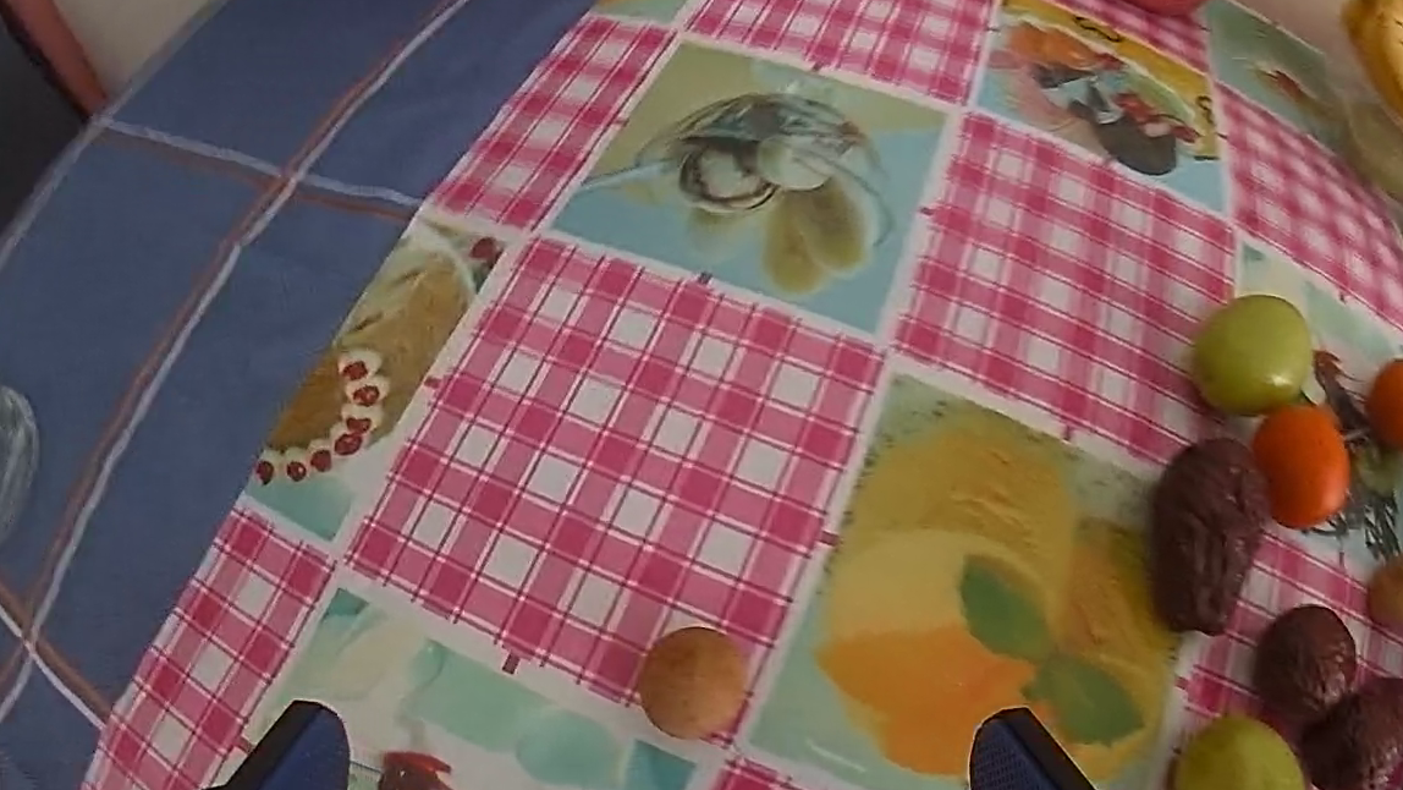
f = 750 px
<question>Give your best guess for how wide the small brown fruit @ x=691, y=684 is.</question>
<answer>2.6 cm</answer>
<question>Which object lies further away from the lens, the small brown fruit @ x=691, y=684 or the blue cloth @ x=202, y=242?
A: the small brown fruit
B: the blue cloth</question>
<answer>B</answer>
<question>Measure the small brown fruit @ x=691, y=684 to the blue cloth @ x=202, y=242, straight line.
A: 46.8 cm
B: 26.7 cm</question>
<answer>B</answer>
